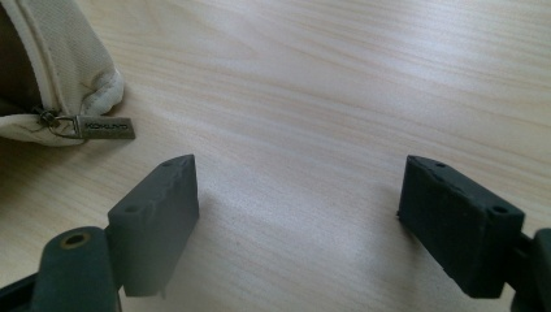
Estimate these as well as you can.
**Question:** Which is the more faraway one, the point at (459, 226) or the point at (465, 76)?
(A) the point at (465, 76)
(B) the point at (459, 226)
**Answer:** (A) the point at (465, 76)

**Question:** What is the depth value of the point at (395, 37)?
(A) 25.1 cm
(B) 15.7 cm
(C) 40.2 cm
**Answer:** (B) 15.7 cm

**Question:** Measured from the camera, is the point at (229, 95) farther than the point at (60, 29)?
(A) Yes
(B) No
**Answer:** (A) Yes

**Question:** the camera and the point at (172, 59) more than 20 cm apart?
(A) Yes
(B) No
**Answer:** (B) No

**Question:** Along the viewing direction, how far away is the point at (268, 91)?
(A) 21.2 cm
(B) 32.6 cm
(C) 50.1 cm
(D) 13.8 cm
**Answer:** (D) 13.8 cm

**Question:** What distance separates the point at (229, 95) from the point at (60, 29)?
(A) 11.3 cm
(B) 4.1 cm
(C) 2.4 cm
(D) 6.8 cm
**Answer:** (D) 6.8 cm

